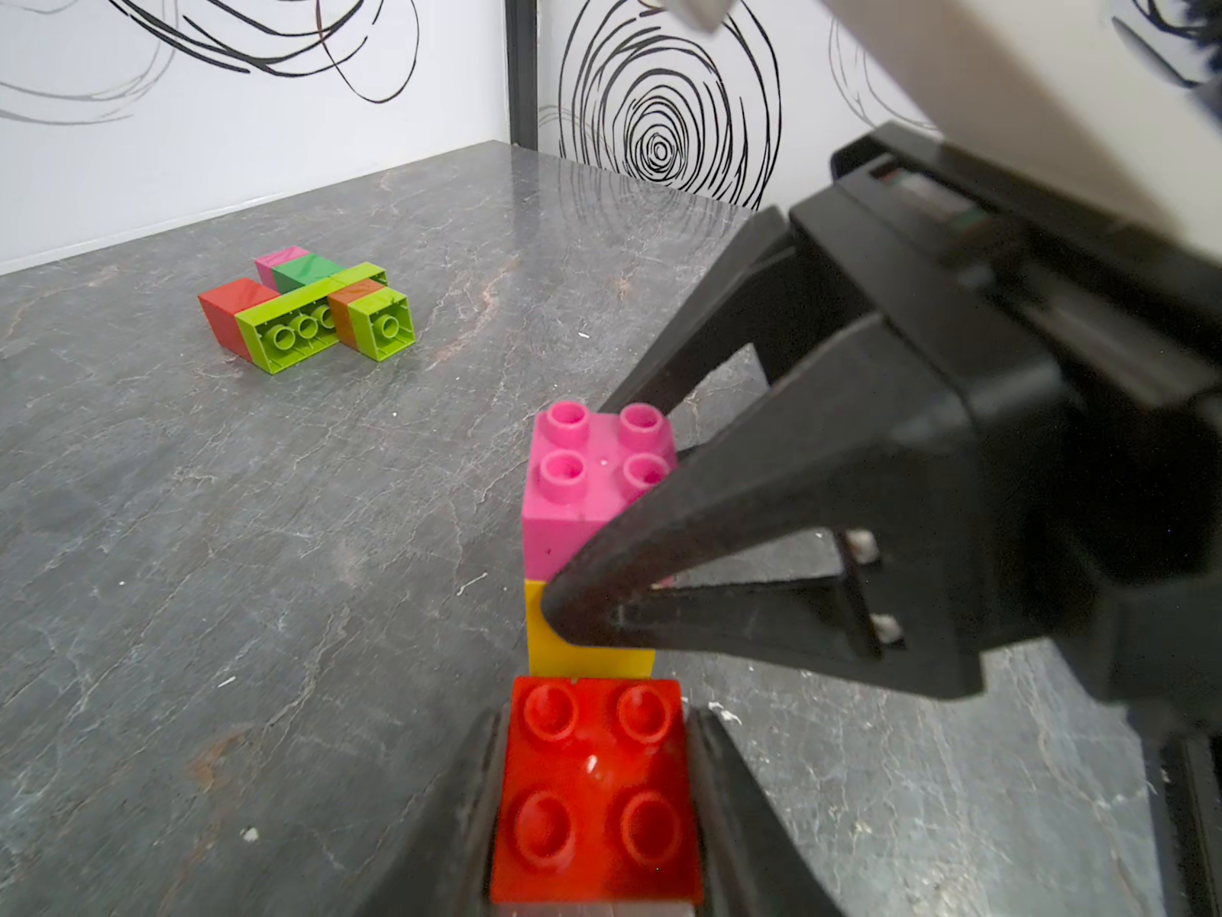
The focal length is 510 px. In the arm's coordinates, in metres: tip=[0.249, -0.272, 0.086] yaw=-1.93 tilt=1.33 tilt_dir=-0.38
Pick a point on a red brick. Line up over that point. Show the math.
Red brick: pixel (593, 763)
Where the gripper would land: (596, 753)
Error right in the image: about 0.000 m
Error up in the image: about -0.004 m
Image right, in the arm's axes = (cos(yaw), sin(yaw)) = (cos(-1.93), sin(-1.93)) = (-0.352, -0.936)
Image up, in the arm's axes = (-sin(yaw), cos(yaw)) = (0.936, -0.352)
Move = error right * image right + error up * image up = 0.000 * (-0.352, -0.936) + (-0.004) * (0.936, -0.352) = (-0.004, 0.001) m
New position = tip + move = (0.249, -0.272) + (-0.004, 0.001) = (0.245, -0.271) m
Length of the move = sqrt((-0.004)^2 + 0.001^2) = 0.004 m
Lined up before moving (within 0.02 m)? 0.004 < 0.02, so yes
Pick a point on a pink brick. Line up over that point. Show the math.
Pink brick: pixel (593, 476)
Where the gripper would land: (596, 753)
Error right in the image: about -0.002 m
Error up in the image: about 0.038 m
Image right, in the arm's axes = (cos(yaw), sin(yaw)) = (cos(-1.93), sin(-1.93)) = (-0.352, -0.936)
Image up, in the arm's axes = (-sin(yaw), cos(yaw)) = (0.936, -0.352)
Move = error right * image right + error up * image up = -0.002 * (-0.352, -0.936) + 0.038 * (0.936, -0.352) = (0.036, -0.012) m
New position = tip + move = (0.249, -0.272) + (0.036, -0.012) = (0.285, -0.284) m
Length of the move = sqrt(0.036^2 + (-0.012)^2) = 0.038 m
Lined up before moving (within 0.02 m)? 0.038 >= 0.02, so no
